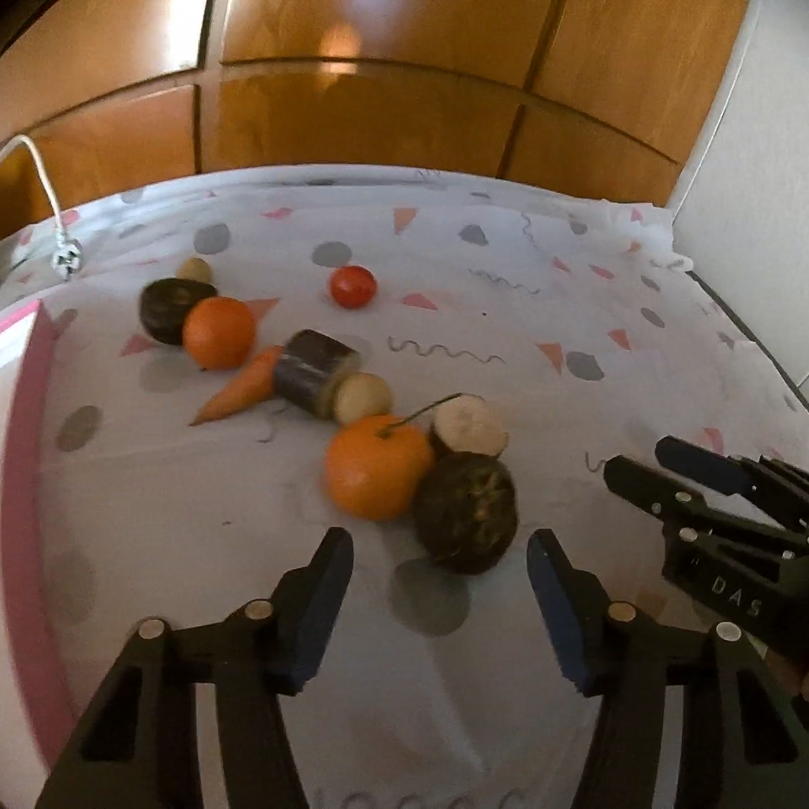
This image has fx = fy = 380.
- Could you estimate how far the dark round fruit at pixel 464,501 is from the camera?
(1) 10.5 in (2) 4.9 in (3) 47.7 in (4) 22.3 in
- 2
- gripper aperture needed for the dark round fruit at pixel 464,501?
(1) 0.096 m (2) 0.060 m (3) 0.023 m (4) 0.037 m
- 4
